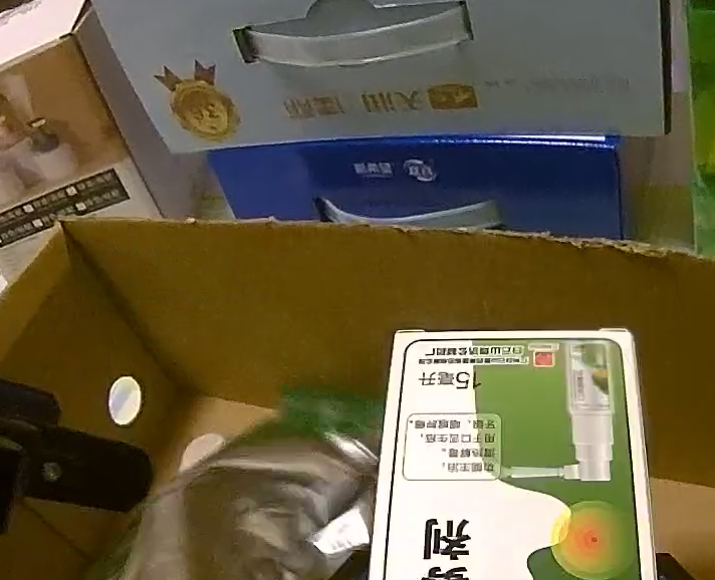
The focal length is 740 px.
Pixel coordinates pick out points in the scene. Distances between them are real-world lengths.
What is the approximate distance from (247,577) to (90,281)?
0.17 meters

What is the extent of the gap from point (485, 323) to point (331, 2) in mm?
160

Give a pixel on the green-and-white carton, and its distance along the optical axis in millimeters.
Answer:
(514, 549), 121 millimeters

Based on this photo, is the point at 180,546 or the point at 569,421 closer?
the point at 569,421

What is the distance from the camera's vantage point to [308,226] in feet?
0.85

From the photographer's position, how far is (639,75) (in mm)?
286

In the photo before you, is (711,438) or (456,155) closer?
(711,438)

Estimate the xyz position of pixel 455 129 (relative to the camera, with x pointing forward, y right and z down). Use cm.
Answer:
(34.4, 4.4, -7.5)

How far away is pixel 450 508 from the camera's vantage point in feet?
0.42

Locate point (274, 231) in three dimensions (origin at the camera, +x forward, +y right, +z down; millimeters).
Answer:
(268, -30, -21)

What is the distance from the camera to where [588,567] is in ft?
0.38

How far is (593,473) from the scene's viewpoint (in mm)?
127

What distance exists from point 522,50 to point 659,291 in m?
0.14

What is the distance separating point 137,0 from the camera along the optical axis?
13.57 inches

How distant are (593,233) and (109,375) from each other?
24.8 cm

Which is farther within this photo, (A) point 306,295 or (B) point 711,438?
(A) point 306,295

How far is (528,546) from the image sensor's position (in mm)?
121

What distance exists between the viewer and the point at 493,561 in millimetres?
120
